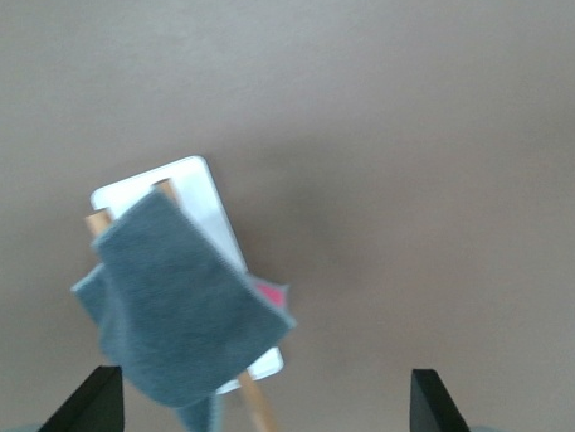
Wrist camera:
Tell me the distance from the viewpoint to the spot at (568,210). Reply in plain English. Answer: That's 531 millimeters.
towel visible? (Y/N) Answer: Y
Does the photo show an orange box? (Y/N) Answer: N
